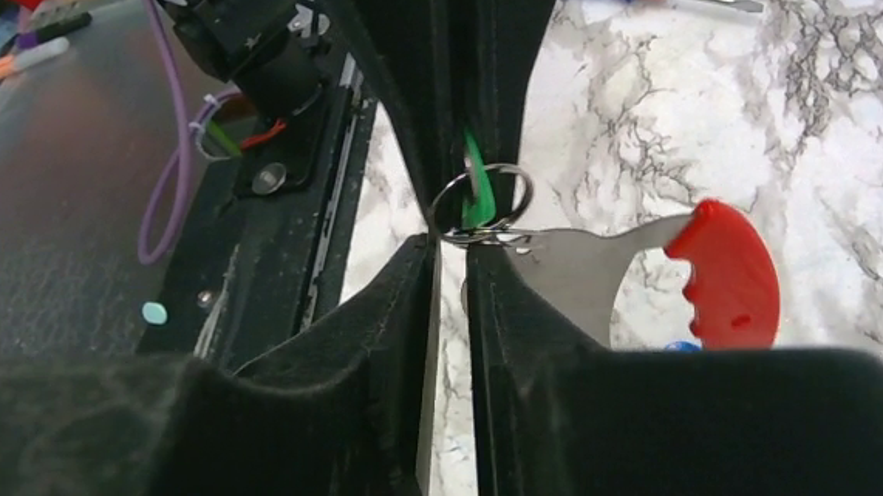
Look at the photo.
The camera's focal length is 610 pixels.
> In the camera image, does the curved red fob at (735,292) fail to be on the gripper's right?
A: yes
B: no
B
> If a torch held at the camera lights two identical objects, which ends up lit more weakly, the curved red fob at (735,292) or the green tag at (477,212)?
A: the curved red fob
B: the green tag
A
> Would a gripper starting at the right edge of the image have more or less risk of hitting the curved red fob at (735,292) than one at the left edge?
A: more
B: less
A
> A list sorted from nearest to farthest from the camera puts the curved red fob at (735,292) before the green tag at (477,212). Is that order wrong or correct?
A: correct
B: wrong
B
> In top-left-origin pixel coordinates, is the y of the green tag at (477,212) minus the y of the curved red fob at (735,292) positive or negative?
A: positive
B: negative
B
